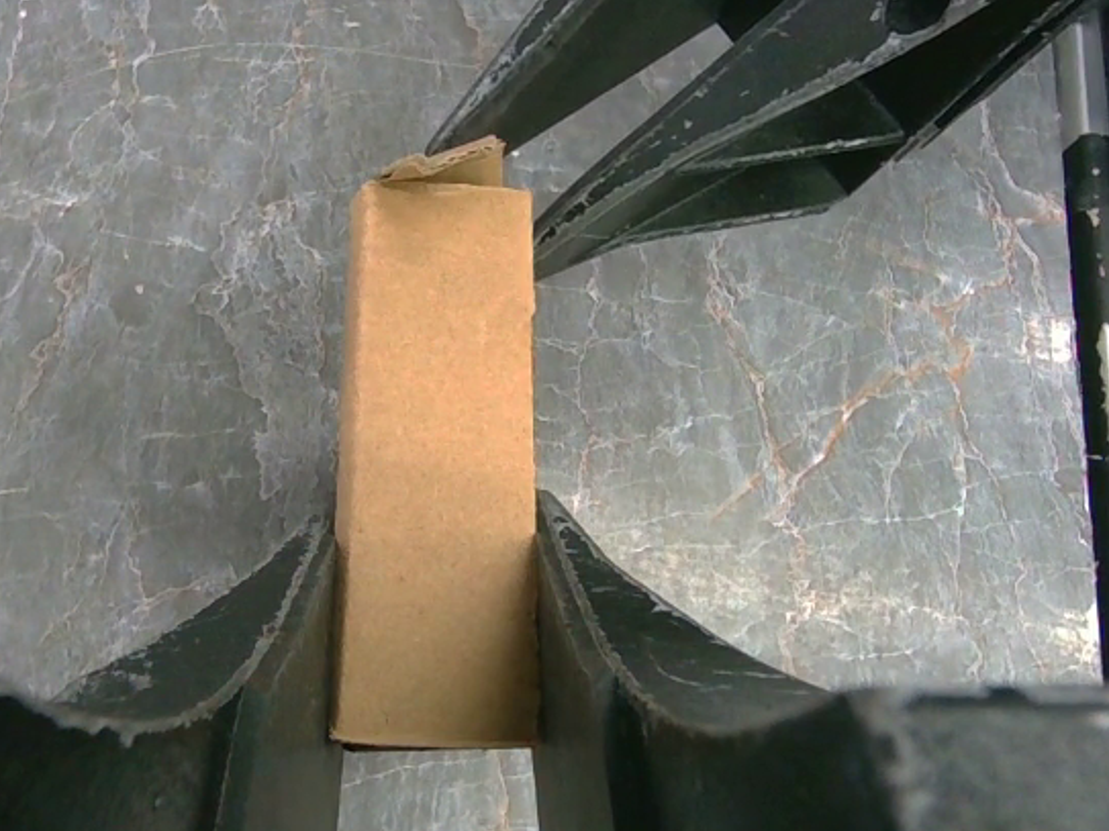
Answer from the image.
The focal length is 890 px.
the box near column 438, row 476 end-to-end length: 8.3 centimeters.
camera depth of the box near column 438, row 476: 12.0 centimeters.
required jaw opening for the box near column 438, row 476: 2.7 centimeters.
